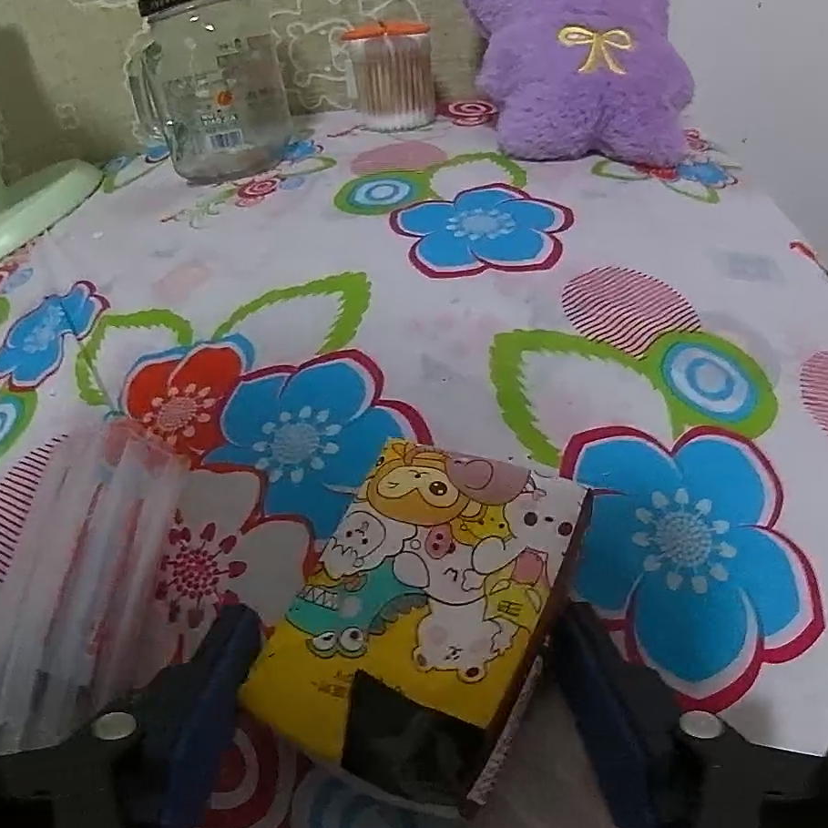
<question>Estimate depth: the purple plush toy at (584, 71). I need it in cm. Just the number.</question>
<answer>24.4</answer>
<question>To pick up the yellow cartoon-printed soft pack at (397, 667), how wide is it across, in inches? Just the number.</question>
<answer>1.8</answer>
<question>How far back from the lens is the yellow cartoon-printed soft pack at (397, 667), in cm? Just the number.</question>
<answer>9.8</answer>
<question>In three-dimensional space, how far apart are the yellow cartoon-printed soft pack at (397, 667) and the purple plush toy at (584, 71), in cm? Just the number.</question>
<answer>31.4</answer>
